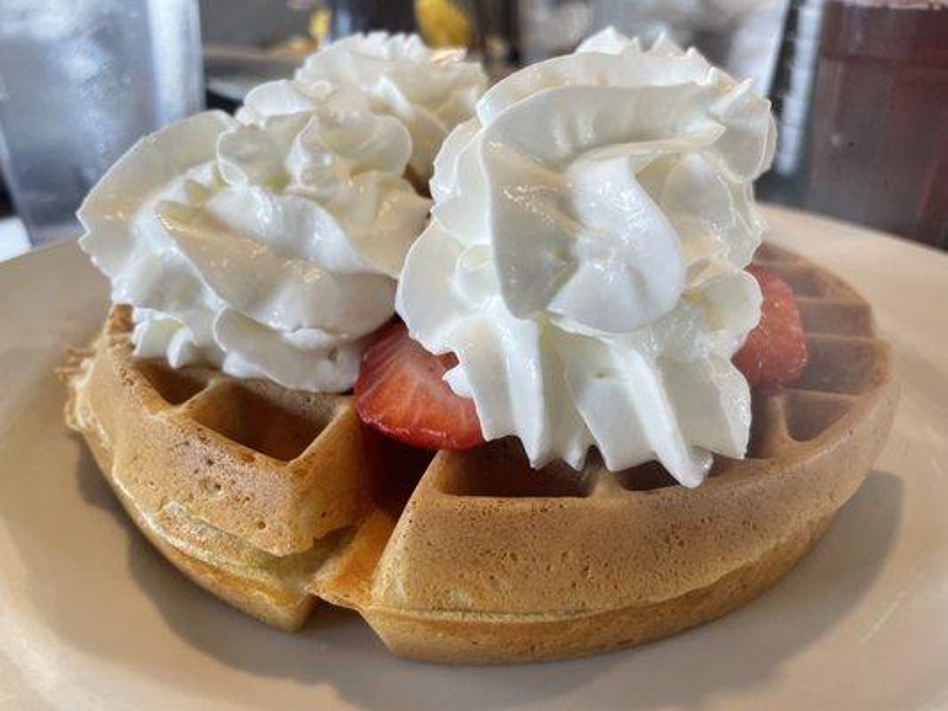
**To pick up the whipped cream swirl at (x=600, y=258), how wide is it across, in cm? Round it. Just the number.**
7

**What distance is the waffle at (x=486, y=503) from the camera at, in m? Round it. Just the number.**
0.29

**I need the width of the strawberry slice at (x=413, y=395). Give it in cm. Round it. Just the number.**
3

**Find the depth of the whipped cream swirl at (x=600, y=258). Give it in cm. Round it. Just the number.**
29

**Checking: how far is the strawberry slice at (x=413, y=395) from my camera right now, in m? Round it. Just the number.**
0.31

